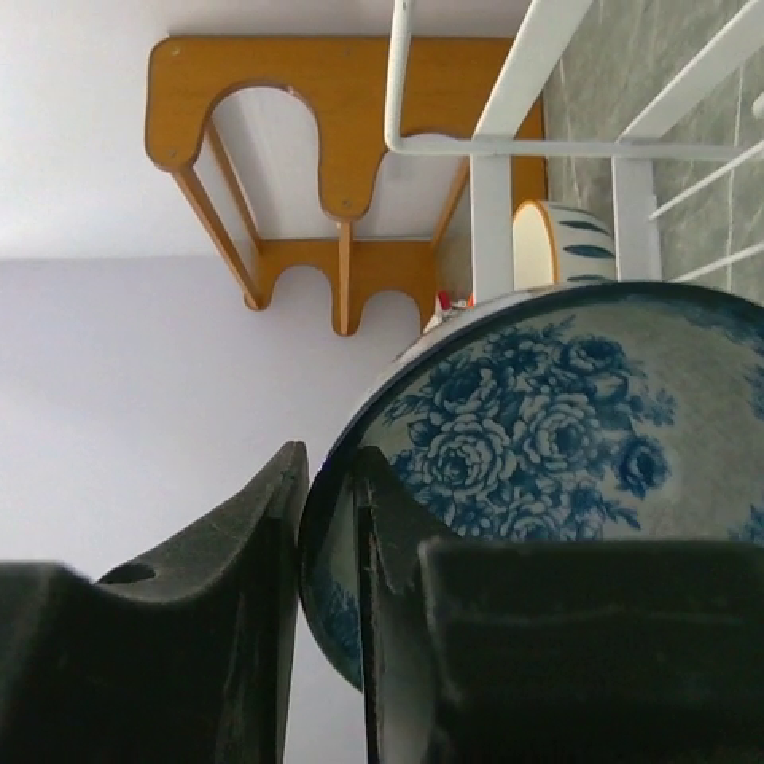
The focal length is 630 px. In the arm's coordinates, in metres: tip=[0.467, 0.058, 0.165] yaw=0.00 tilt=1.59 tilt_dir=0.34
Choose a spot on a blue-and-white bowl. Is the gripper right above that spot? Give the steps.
Blue-and-white bowl: pixel (635, 409)
Going straight down, the gripper lands at: (759, 457)
Offset right in the image: about 0.013 m, after correcting for the viewing angle (in raw pixels, the point is left of the landing spot)
Offset up in the image: about 0.005 m
Image right, in the arm's axes = (cos(yaw), sin(yaw)) = (cos(0.00), sin(0.00)) = (1.000, 0.000)
Image up, in the arm's axes = (-sin(yaw), cos(yaw)) = (0.000, 1.000)
Move = offset right * image right + offset up * image up = 0.013 * (1.000, 0.000) + 0.005 * (0.000, 1.000) = (0.013, 0.005) m
Goal = tip + move = (0.467, 0.058) + (0.013, 0.005) = (0.480, 0.063) m
Distance to move = sqrt(0.013^2 + 0.005^2) = 0.014 m
Lined up (within 0.02 m)? 0.014 < 0.02, so yes
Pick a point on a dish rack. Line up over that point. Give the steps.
Dish rack: pixel (546, 31)
Going straight down, the gripper lands at: (759, 457)
Offset right in the image: about 0.105 m, after correcting for the viewing angle (in raw pixels, the point is left of the landing spot)
Offset up in the image: about -0.026 m, after correcting for the viewing angle (in raw pixels, the point is above the landing spot)
Image right, in the arm's axes = (cos(yaw), sin(yaw)) = (cos(0.00), sin(0.00)) = (1.000, 0.000)
Image up, in the arm's axes = (-sin(yaw), cos(yaw)) = (0.000, 1.000)
Move = offset right * image right + offset up * image up = 0.105 * (1.000, 0.000) + (-0.026) * (0.000, 1.000) = (0.105, -0.026) m
Goal = tip + move = (0.467, 0.058) + (0.105, -0.026) = (0.572, 0.032) m
Distance to move = sqrt(0.105^2 + (-0.026)^2) = 0.108 m
Already lined up (within 0.02 m)? 0.108 >= 0.02, so no
